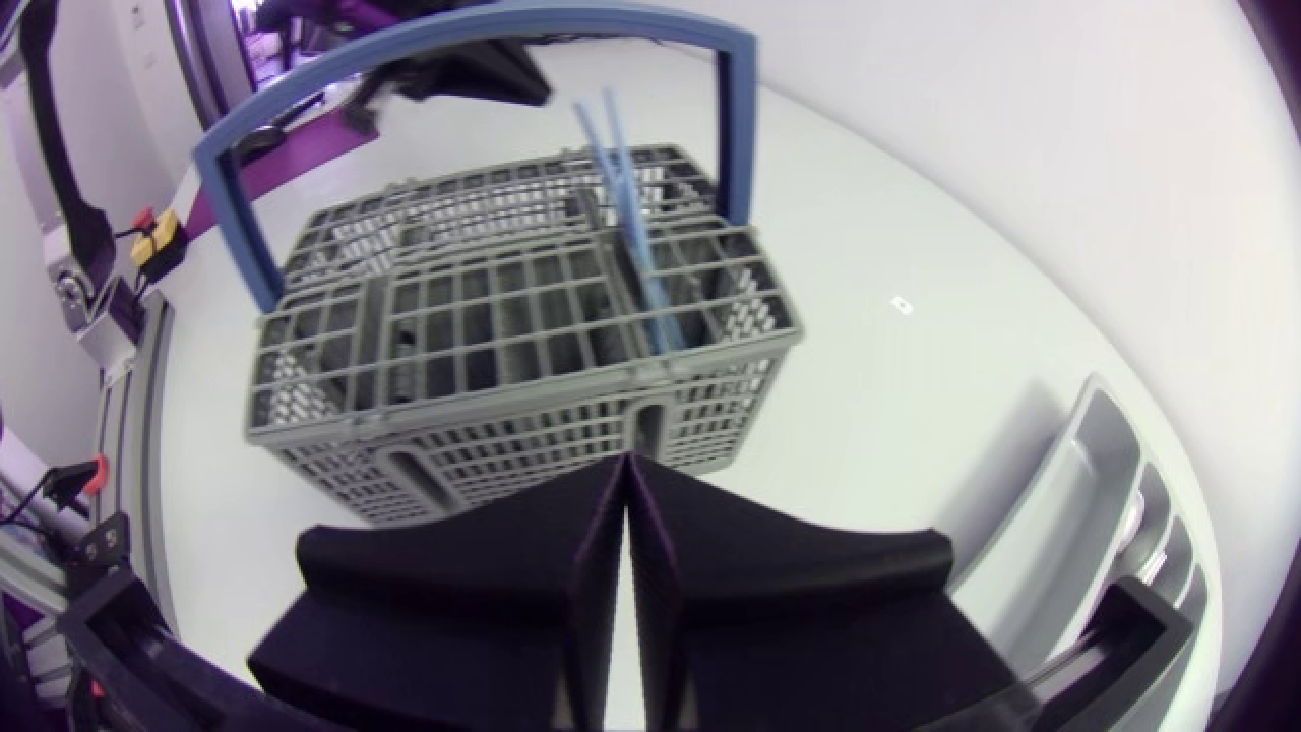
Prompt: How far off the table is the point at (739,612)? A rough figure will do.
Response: 0.20 m.

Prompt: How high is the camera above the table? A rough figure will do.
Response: 0.24 m.

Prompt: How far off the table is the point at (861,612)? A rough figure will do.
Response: 0.19 m.

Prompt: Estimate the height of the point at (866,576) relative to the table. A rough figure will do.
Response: 0.20 m.

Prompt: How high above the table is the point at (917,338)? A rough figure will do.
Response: 0.00 m.

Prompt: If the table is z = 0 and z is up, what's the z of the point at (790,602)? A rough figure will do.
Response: 0.20 m.

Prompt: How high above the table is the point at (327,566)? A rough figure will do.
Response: 0.20 m.

